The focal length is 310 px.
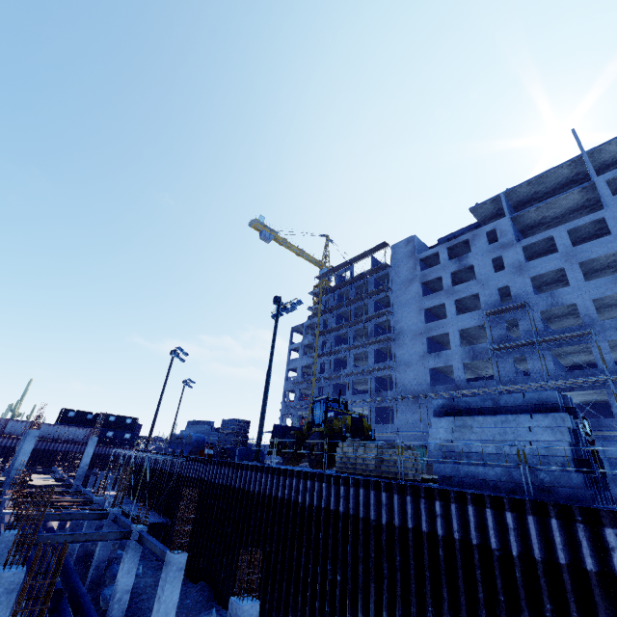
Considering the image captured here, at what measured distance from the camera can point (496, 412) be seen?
1051cm

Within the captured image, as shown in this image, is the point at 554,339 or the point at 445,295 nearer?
the point at 554,339

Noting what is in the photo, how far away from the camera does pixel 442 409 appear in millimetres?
11867

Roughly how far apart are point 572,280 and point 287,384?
42.9m

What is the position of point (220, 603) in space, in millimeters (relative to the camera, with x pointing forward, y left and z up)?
(15281, 4369, -14637)

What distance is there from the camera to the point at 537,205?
114ft

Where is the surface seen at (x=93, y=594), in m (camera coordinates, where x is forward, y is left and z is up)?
(17.08, 11.87, -15.82)

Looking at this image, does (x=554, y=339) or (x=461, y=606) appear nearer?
(x=461, y=606)

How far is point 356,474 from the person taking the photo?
47.0 feet

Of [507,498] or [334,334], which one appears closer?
[507,498]

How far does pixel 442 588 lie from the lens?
345 inches

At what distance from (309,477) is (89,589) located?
14.8 m

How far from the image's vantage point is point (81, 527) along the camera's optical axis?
27.7 metres

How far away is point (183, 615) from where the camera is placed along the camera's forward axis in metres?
14.6

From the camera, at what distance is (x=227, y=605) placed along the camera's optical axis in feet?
49.1

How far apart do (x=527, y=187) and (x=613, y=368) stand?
2299 cm

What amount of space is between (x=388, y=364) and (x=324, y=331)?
15.0 metres

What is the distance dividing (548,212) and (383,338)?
23925mm

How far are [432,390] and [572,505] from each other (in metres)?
29.8

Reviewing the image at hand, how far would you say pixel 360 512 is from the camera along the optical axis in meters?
11.5

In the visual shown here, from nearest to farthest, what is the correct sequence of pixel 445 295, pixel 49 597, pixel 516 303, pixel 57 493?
pixel 49 597, pixel 57 493, pixel 516 303, pixel 445 295

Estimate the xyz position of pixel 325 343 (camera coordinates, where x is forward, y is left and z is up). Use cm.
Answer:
(5597, -306, -638)

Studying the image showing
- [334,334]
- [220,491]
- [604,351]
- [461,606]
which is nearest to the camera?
[461,606]
